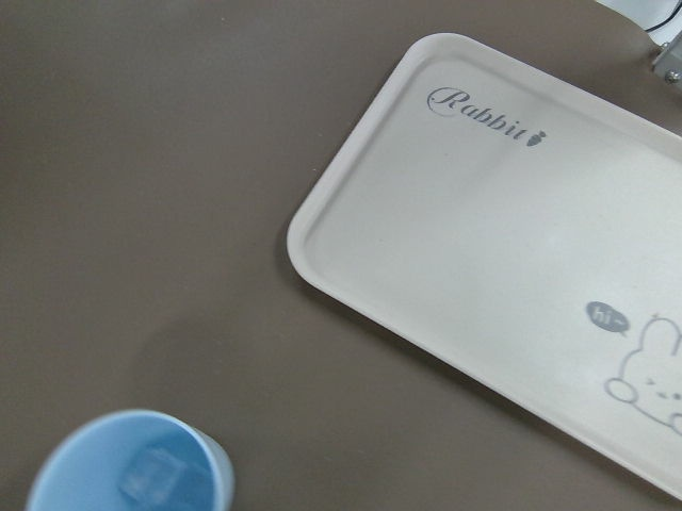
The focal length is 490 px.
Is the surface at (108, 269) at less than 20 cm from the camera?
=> no
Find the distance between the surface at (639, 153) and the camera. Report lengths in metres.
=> 0.349 m
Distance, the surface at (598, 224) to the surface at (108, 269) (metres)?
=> 0.322 m
